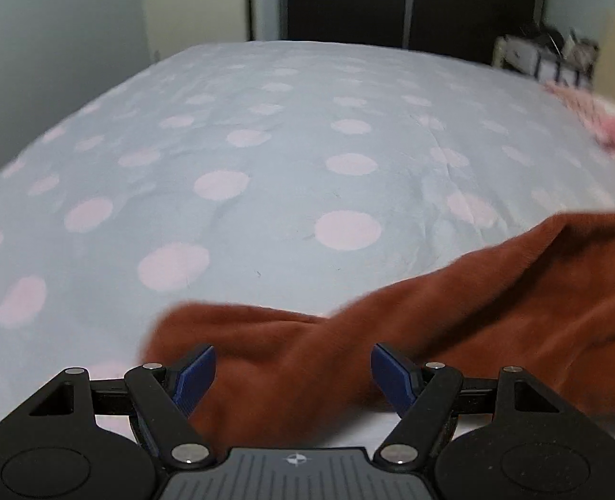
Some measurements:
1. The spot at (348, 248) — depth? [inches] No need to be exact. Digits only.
14
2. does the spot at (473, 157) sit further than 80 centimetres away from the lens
No.
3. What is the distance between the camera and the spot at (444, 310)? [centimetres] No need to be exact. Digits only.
21
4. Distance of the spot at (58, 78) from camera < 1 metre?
No.
